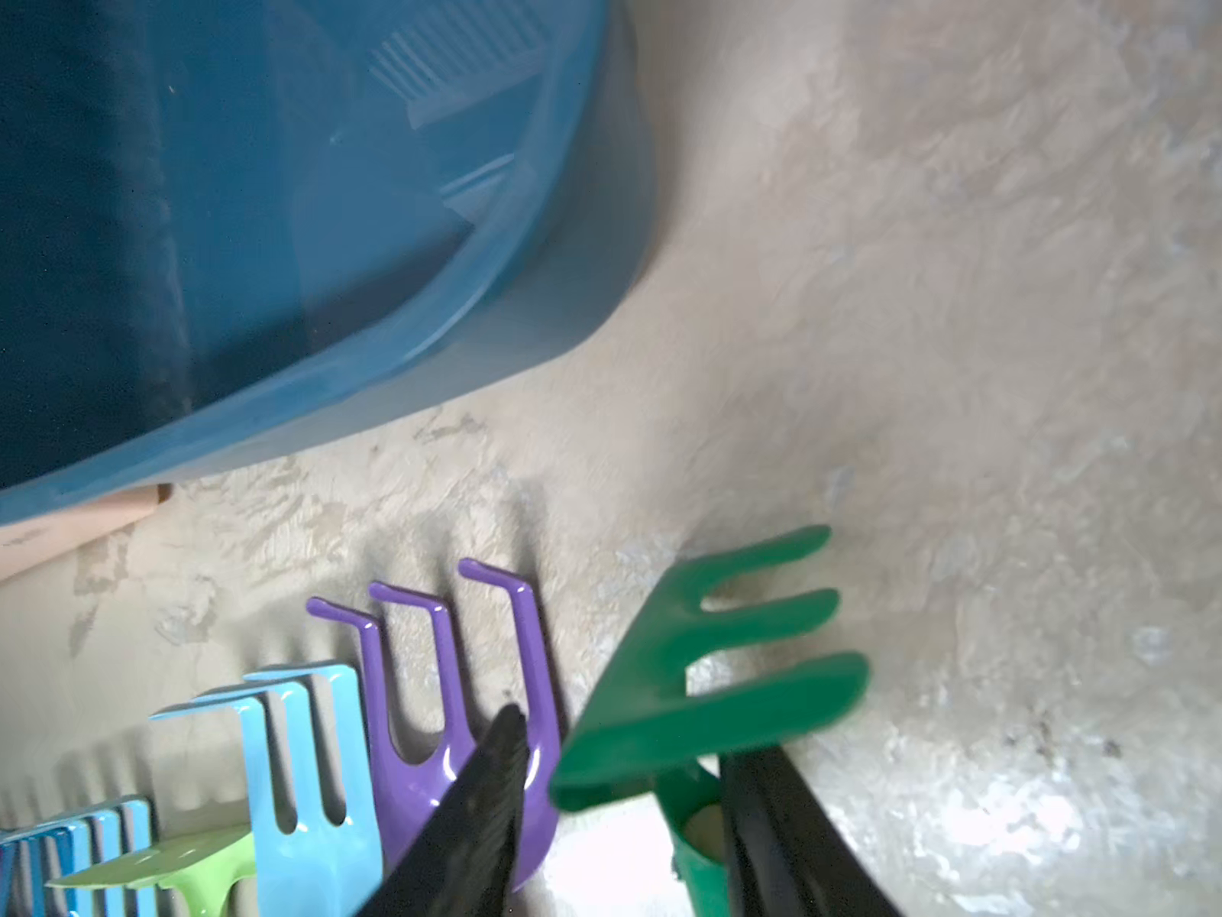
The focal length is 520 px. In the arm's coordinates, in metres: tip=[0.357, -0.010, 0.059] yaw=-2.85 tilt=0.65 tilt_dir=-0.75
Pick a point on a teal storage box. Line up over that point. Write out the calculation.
Teal storage box: pixel (300, 398)
Spot straight below the gripper: (691, 675)
Gap right in the image: about -0.051 m
Gap up in the image: about 0.058 m
Image right, in the arm's axes = (cos(yaw), sin(yaw)) = (cos(-2.85), sin(-2.85)) = (-0.958, -0.287)
Image up, in the arm's axes = (-sin(yaw), cos(yaw)) = (0.287, -0.958)
Move = gap right * image right + gap up * image up = -0.051 * (-0.958, -0.287) + 0.058 * (0.287, -0.958) = (0.066, -0.041) m
New position = tip + move = (0.357, -0.010) + (0.066, -0.041) = (0.423, -0.051) m
Length of the move = sqrt(0.066^2 + (-0.041)^2) = 0.078 m
Lined up to begin with (within 0.02 m)? 0.078 >= 0.02, so no
